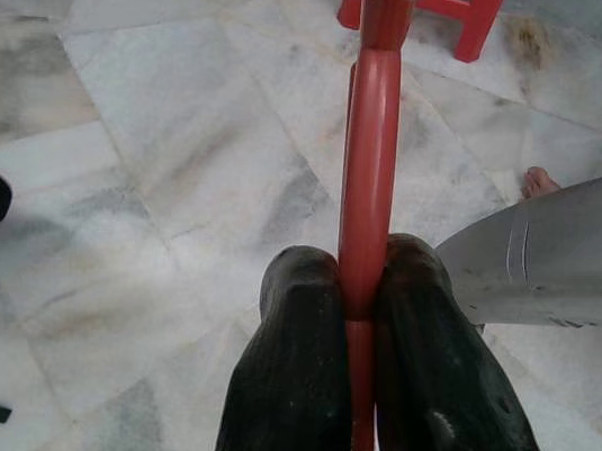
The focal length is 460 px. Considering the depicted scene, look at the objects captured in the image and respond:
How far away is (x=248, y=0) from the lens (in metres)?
1.048

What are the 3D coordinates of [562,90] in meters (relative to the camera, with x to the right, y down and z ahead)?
(0.603, -0.312, 1.018)

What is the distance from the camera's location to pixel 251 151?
2.996 feet

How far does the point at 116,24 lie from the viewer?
99.7cm

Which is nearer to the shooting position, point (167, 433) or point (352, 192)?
point (352, 192)

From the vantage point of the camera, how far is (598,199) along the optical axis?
25.6 centimetres

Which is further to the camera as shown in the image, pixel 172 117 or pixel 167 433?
pixel 172 117

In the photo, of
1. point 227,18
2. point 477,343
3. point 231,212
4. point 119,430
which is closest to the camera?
point 477,343

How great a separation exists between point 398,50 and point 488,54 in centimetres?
110.5

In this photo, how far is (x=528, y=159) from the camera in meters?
0.942

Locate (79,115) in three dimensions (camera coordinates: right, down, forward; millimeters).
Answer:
(-440, -219, 917)

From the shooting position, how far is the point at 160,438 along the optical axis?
0.715 meters

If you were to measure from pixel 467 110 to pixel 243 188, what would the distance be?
513mm

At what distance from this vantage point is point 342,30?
104.1 centimetres

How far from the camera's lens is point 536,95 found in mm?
1005

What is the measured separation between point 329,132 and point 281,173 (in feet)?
0.457

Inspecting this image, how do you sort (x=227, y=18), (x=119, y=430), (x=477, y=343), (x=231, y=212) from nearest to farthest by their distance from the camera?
(x=477, y=343) → (x=119, y=430) → (x=231, y=212) → (x=227, y=18)

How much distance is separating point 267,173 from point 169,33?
398 millimetres

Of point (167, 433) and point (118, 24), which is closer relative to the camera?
point (167, 433)

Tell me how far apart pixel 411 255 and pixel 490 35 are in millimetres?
1159

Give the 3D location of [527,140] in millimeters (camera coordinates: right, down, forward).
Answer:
(491, -186, 960)

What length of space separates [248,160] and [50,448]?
59.2 cm

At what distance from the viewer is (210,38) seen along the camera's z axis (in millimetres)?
1003
